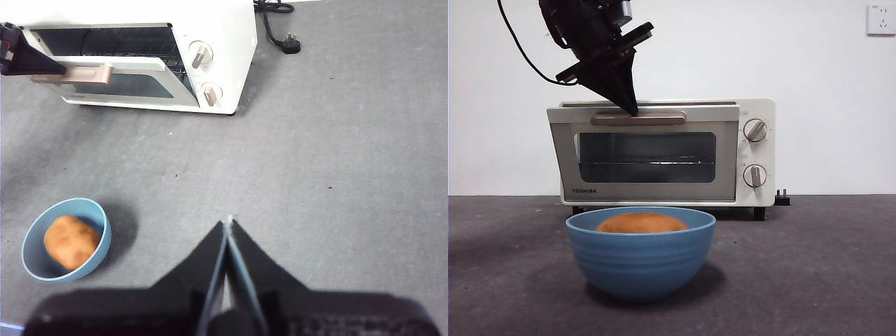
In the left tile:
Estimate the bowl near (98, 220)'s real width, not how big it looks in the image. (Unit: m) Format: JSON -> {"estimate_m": 0.119}
